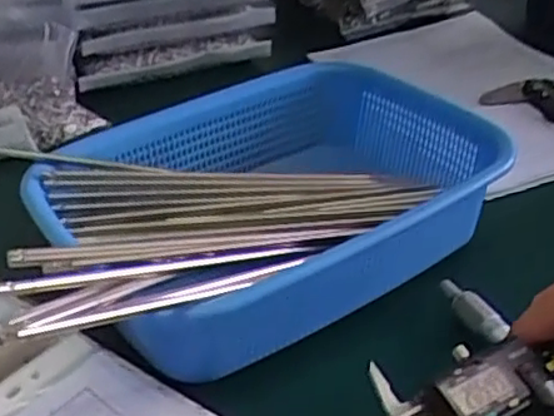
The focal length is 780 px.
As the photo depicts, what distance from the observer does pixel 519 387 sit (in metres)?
0.321

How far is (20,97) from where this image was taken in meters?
0.649

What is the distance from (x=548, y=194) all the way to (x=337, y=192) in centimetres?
16.4

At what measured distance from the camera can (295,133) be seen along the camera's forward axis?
607 mm

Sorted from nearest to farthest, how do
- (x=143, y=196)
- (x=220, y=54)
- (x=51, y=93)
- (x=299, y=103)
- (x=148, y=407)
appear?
(x=148, y=407) → (x=143, y=196) → (x=299, y=103) → (x=51, y=93) → (x=220, y=54)

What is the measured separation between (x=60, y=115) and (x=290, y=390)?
0.336m

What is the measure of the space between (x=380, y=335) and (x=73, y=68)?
14.94 inches

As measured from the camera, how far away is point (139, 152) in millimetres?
541

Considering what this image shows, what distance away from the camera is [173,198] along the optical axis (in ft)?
1.678

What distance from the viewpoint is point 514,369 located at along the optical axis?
327 millimetres

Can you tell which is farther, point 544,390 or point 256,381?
point 256,381

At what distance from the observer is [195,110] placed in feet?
1.834

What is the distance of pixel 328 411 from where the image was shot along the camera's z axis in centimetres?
45.5

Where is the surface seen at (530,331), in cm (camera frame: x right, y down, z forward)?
(11.2, 5.5, 34.6)

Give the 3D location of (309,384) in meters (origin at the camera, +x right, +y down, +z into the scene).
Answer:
(0.019, 0.102, 0.452)

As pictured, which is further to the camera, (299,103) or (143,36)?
(143,36)

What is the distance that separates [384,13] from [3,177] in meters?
0.413

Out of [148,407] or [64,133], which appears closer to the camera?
[148,407]

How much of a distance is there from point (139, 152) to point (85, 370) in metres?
0.183

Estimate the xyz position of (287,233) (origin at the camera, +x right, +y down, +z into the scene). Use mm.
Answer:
(6, 16, 496)

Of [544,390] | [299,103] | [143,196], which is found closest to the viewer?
[544,390]

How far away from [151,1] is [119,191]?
25.4cm

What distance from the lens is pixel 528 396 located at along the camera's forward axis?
1.047 ft
